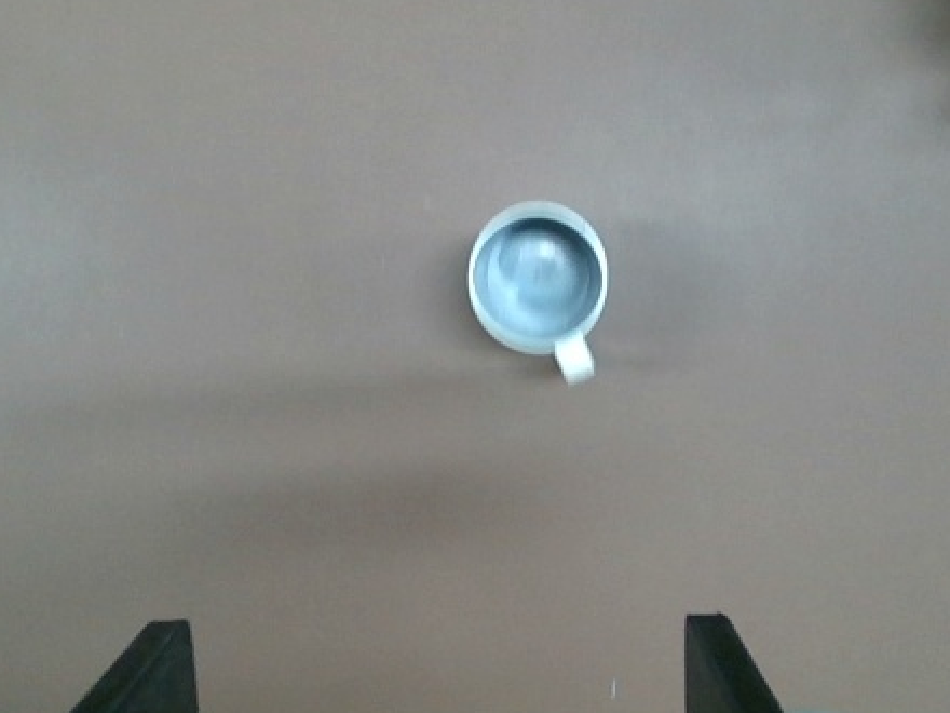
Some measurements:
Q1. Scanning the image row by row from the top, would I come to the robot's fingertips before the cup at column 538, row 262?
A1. No.

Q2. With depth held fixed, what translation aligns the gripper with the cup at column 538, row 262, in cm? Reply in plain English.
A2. Needs 4.3 cm to the right and 5.5 cm up to point at the cup at column 538, row 262.

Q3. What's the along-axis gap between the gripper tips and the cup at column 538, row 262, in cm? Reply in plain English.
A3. About 41.7 cm, forward only.

